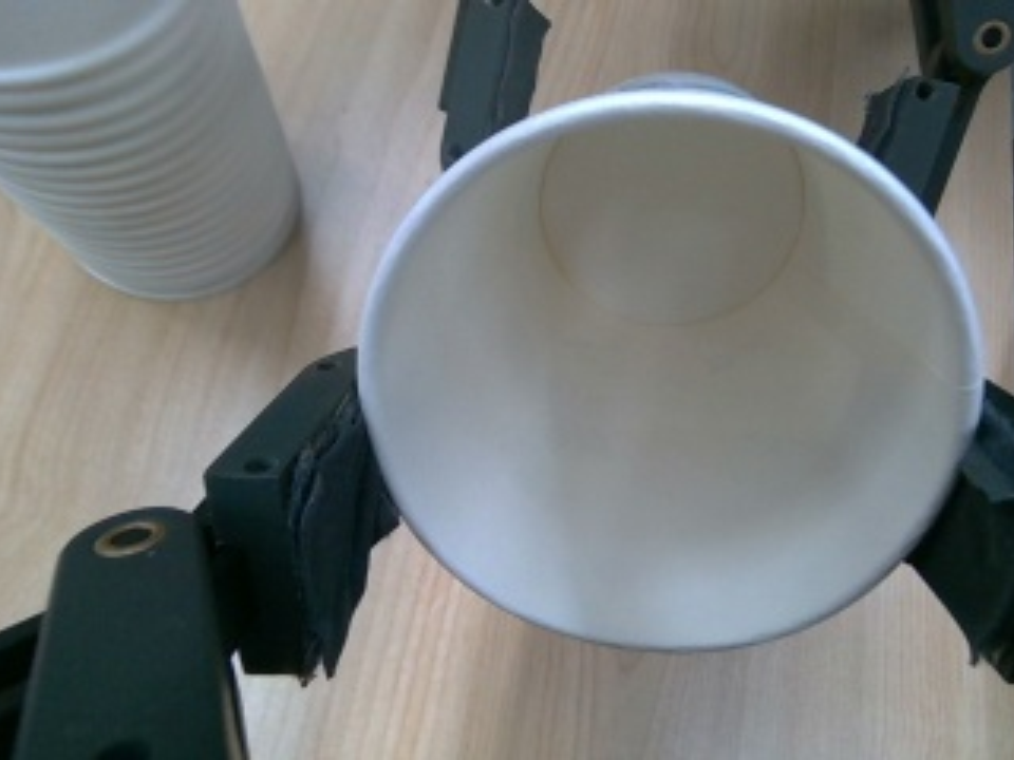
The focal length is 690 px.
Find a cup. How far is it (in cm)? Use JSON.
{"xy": [670, 397], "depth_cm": 12.9}
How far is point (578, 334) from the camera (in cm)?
13.9
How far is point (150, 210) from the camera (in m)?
0.17
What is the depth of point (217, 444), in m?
0.20
